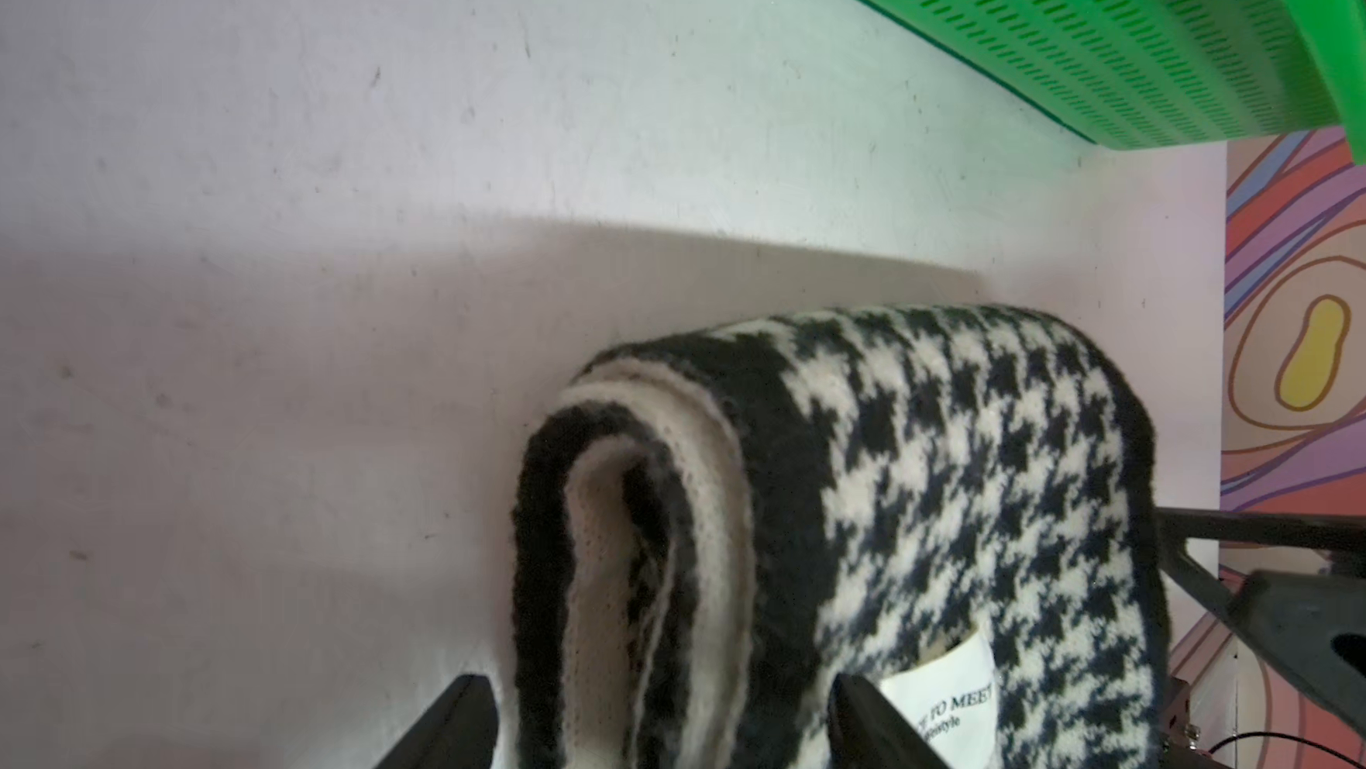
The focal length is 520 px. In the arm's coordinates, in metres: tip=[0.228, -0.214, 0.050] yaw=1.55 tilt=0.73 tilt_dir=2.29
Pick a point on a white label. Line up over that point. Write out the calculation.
White label: at (943, 695)
Where the gripper would land: (658, 705)
Gap right in the image ≈ 0.088 m
Gap up in the image ≈ -0.022 m
Image right, in the arm's axes = (cos(yaw), sin(yaw)) = (cos(1.55), sin(1.55)) = (0.021, 1.000)
Image up, in the arm's axes = (-sin(yaw), cos(yaw)) = (-1.000, 0.021)
Move = gap right · image right + gap up · image up = 0.088 · (0.021, 1.000) + (-0.022) · (-1.000, 0.021) = (0.024, 0.088) m
New position = tip + move = (0.228, -0.214) + (0.024, 0.088) = (0.252, -0.126) m
Length of the move = √(0.024² + 0.088²) = 0.091 m
Lined up before the move (within 0.02 m)? 0.091 ≥ 0.02, so no
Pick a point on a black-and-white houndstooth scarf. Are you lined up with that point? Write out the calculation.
Black-and-white houndstooth scarf: at (813, 491)
Where the gripper would land: (658, 705)
Gap right in the image ≈ 0.025 m
Gap up in the image ≈ 0.036 m
Image right, in the arm's axes = (cos(yaw), sin(yaw)) = (cos(1.55), sin(1.55)) = (0.021, 1.000)
Image up, in the arm's axes = (-sin(yaw), cos(yaw)) = (-1.000, 0.021)
Move = gap right · image right + gap up · image up = 0.025 · (0.021, 1.000) + 0.036 · (-1.000, 0.021) = (-0.035, 0.026) m
New position = tip + move = (0.228, -0.214) + (-0.035, 0.026) = (0.193, -0.188) m
Length of the move = √((-0.035)² + 0.026²) = 0.044 m
Lined up (within 0.02 m)? 0.044 ≥ 0.02, so no
